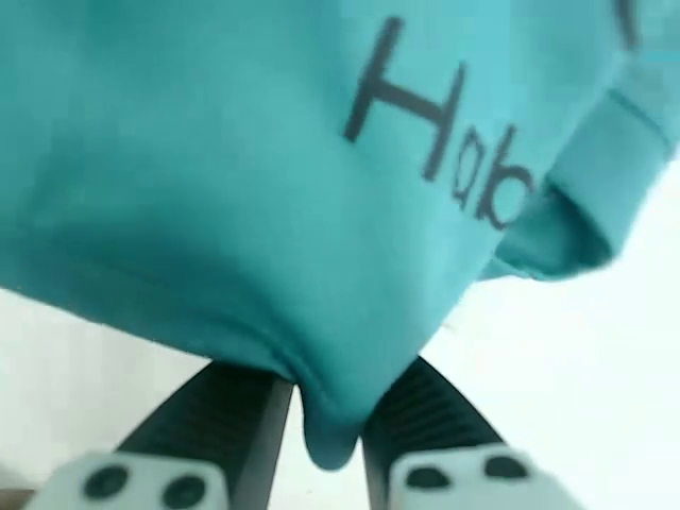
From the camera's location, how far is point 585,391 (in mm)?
198

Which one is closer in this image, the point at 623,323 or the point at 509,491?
the point at 509,491

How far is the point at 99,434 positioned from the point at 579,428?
0.688 feet

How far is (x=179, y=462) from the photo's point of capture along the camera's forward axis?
0.076 metres

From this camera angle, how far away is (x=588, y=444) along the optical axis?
21.0 cm

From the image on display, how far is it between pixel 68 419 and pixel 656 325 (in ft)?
0.806

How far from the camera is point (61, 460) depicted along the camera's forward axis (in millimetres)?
220

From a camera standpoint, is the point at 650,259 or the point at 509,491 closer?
the point at 509,491

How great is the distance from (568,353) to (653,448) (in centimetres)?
6.9

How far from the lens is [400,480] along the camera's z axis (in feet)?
0.245

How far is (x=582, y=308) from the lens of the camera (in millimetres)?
181

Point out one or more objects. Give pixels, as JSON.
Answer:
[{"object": "teal shirt", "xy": [267, 159]}]

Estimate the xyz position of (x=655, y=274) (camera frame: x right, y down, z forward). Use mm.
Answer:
(111, 7, 174)

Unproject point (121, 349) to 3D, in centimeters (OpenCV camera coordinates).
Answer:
(-9.2, 3.8, 19.4)

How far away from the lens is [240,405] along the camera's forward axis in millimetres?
95

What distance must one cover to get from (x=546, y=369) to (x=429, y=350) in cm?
4.8

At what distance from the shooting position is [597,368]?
19.3 centimetres
